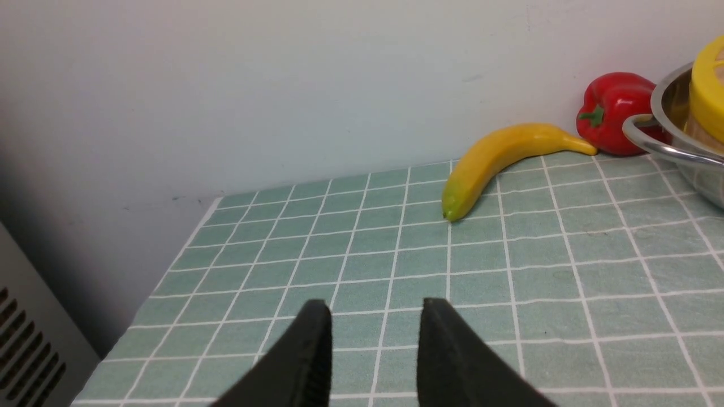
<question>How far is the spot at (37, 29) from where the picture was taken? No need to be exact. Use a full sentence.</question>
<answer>The spot at (37, 29) lies at roughly 54 centimetres from the camera.</answer>
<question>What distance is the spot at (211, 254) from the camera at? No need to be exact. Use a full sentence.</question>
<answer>The camera is separated from the spot at (211, 254) by 51 centimetres.</answer>
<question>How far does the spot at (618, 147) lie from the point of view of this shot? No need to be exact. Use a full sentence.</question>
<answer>The spot at (618, 147) has a depth from the camera of 48 centimetres.</answer>
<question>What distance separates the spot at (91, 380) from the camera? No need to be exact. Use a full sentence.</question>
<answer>Measured from the camera, the spot at (91, 380) is 39 centimetres away.</answer>
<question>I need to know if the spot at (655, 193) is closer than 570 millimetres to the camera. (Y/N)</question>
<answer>Y</answer>
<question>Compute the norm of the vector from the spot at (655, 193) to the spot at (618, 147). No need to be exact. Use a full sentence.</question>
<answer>The Euclidean distance from the spot at (655, 193) to the spot at (618, 147) measures 6 centimetres.</answer>
